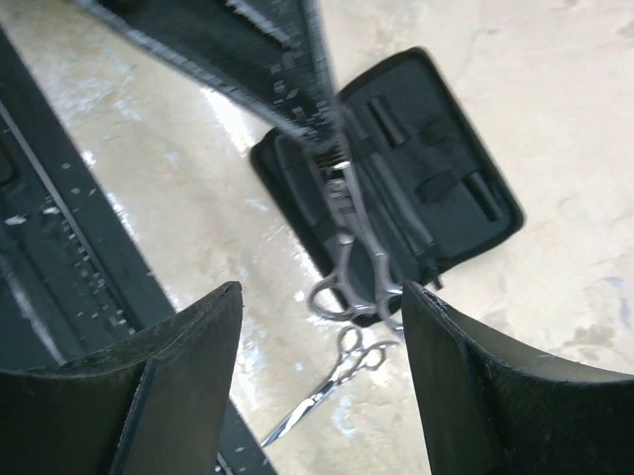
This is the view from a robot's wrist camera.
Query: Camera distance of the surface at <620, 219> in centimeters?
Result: Along the camera's viewing axis, the surface at <620, 219> is 48.2 centimeters out.
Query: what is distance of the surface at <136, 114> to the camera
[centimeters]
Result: From the viewpoint of this photo, the surface at <136, 114> is 37.1 centimeters away.
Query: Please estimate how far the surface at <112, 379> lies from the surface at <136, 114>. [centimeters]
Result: In the real scene, the surface at <112, 379> and the surface at <136, 114> are separated by 37.5 centimeters, point to point.
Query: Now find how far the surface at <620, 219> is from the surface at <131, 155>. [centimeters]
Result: The estimated distance from the surface at <620, 219> to the surface at <131, 155> is 56.9 centimeters.
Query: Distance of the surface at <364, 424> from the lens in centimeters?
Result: Along the camera's viewing axis, the surface at <364, 424> is 39.9 centimeters out.
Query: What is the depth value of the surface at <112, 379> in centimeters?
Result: Measured from the camera, the surface at <112, 379> is 5.9 centimeters away.
